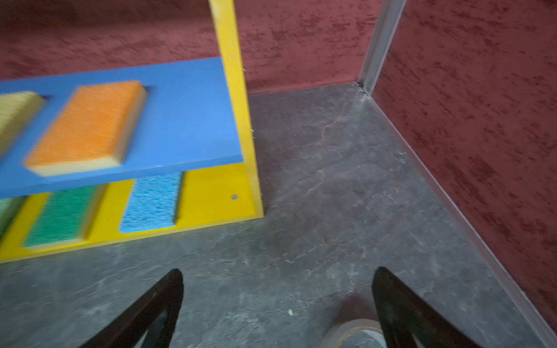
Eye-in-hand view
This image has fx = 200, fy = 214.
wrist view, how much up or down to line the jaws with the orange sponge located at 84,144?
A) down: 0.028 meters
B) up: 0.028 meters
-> B
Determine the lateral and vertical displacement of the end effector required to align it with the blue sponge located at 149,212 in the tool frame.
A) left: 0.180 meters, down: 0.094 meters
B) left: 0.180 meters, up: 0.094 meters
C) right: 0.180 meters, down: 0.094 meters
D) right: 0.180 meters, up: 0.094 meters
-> A
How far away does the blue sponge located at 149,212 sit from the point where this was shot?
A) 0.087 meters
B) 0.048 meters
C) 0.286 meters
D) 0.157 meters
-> C
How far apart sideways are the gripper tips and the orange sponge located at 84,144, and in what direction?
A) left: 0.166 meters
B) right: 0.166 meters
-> A
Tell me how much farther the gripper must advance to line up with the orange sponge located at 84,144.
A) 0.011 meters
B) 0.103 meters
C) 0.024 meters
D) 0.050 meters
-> B
